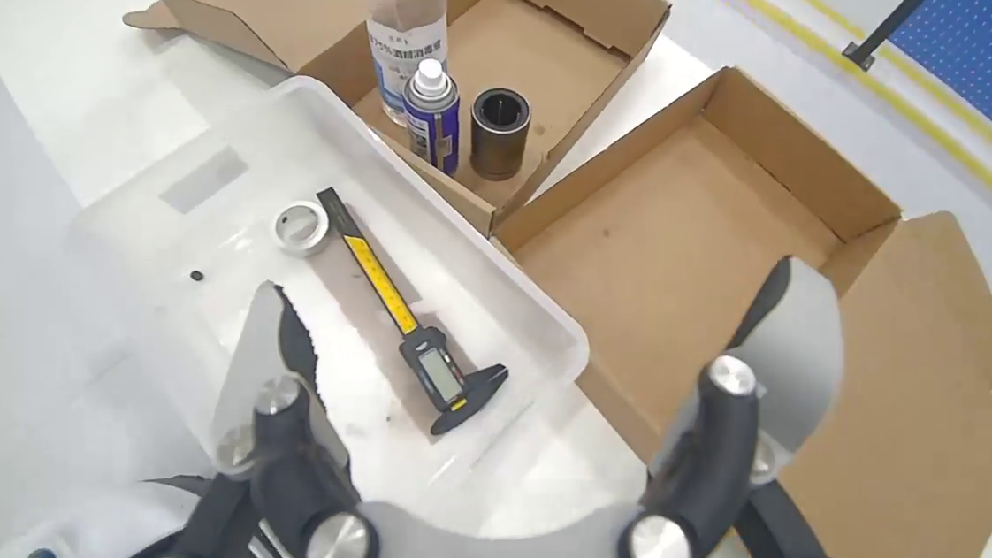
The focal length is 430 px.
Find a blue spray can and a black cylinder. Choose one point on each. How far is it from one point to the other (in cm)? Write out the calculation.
Blue spray can: pixel (431, 101), depth ≈ 31.7 cm
Black cylinder: pixel (502, 114), depth ≈ 37.9 cm
Offset across the image ≈ 5.4 cm
Depth offset = 37.9 - 31.7 = 6.2 cm
Total distance = √(offset across the image² + depth offset²) = √(5.4² + 6.2²) = 8.2 cm
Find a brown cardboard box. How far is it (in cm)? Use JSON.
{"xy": [541, 19], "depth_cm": 49.8}
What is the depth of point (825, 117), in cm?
161.2
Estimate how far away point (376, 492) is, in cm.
30.2
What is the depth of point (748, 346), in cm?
8.3
